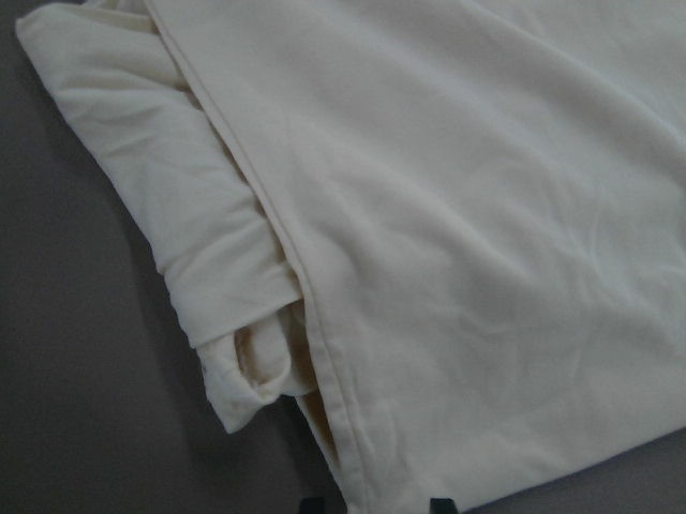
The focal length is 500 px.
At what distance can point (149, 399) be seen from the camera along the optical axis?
0.540 feet

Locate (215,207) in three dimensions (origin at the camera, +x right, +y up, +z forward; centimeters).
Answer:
(-4.3, 1.8, 16.9)

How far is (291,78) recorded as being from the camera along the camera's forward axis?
19.1 centimetres

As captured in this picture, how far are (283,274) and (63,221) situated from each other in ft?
0.259

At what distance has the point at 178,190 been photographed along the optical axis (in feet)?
0.557

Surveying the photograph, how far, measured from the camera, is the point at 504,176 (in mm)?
189

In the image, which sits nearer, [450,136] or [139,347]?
[139,347]

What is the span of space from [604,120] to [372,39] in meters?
0.098

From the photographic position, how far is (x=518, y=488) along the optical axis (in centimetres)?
17.5

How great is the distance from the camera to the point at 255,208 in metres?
0.171

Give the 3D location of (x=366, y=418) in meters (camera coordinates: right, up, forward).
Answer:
(0.007, -0.052, 0.165)

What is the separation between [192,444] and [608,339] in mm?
152

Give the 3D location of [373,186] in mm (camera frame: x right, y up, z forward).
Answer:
(11, 26, 179)

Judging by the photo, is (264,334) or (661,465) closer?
(264,334)

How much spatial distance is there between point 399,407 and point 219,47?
0.149 meters

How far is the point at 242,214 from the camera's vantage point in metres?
0.169

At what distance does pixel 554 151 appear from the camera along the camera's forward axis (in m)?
0.194

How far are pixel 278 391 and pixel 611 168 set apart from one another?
152mm

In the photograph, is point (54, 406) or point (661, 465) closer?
point (54, 406)

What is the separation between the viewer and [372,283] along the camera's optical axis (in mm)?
170

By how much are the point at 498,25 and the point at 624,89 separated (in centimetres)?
5.8
